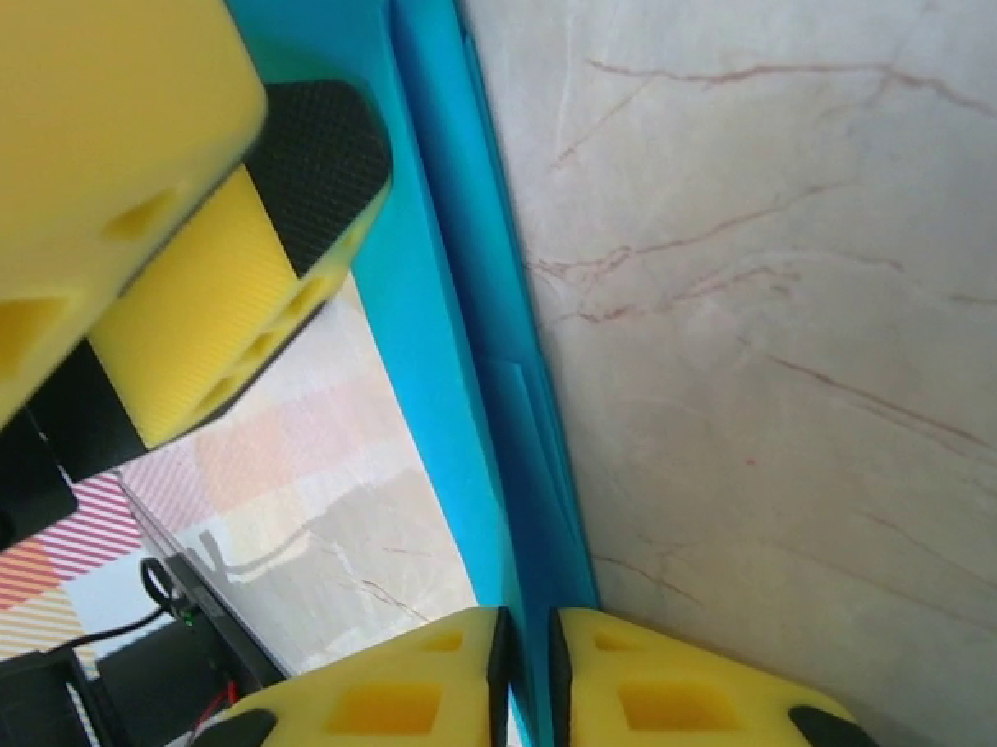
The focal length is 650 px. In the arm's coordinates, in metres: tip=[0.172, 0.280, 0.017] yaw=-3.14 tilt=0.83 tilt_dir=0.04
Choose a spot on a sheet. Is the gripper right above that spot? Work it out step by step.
Sheet: pixel (452, 329)
Where the gripper would land: (528, 639)
Gap right in the picture ≈ -0.020 m
Gap up in the picture ≈ 0.041 m
Picture right, in the arm's axes = (cos(yaw), sin(yaw)) = (cos(-3.14), sin(-3.14)) = (-1.000, -0.002)
Picture up, in the arm's axes = (-sin(yaw), cos(yaw)) = (0.002, -1.000)
Move = gap right × picture right + gap up × picture up = -0.020 × (-1.000, -0.002) + 0.041 × (0.002, -1.000) = (0.020, -0.041) m
New position = tip + move = (0.172, 0.280) + (0.020, -0.041) = (0.192, 0.239) m
Length of the move = √(0.020² + (-0.041)²) = 0.046 m
Lined up (within 0.02 m)? 0.046 ≥ 0.02, so no
